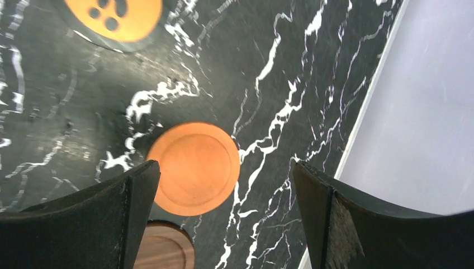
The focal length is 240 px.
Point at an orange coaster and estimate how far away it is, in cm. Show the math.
Position in the image: (193, 168)
Edges: (186, 123), (204, 213)
Size in pixels = sqrt((204 - 186)**2 + (213 - 123)**2) = 92 px
True size ~ 8.9 cm
Depth = focal length * true size / size in pixels = 240 * 8.9 / 92 = 23.2 cm
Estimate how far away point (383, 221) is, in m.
0.060
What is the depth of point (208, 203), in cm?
23.6
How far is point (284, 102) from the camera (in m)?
0.258
